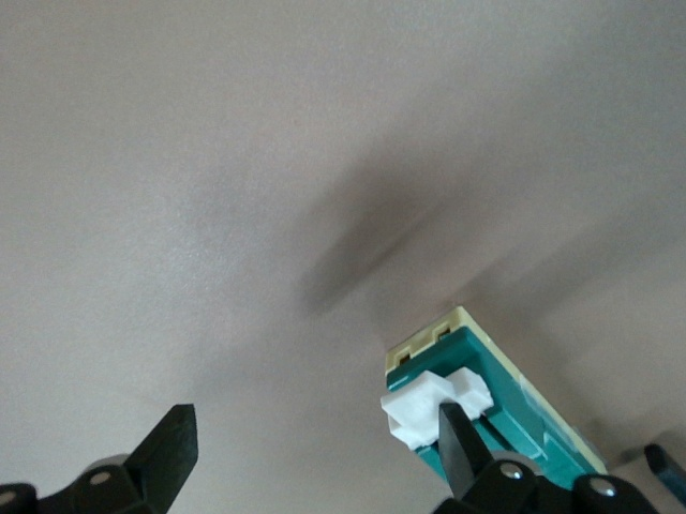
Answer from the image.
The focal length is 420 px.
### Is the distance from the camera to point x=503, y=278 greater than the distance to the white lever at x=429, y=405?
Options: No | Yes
Yes

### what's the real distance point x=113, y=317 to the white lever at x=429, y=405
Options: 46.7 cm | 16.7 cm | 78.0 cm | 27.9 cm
16.7 cm

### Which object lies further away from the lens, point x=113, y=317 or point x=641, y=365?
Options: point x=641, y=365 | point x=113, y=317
point x=113, y=317

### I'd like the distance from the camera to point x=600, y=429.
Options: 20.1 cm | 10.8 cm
20.1 cm

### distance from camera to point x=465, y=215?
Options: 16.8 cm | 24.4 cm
16.8 cm

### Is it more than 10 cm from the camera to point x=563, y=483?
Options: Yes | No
Yes

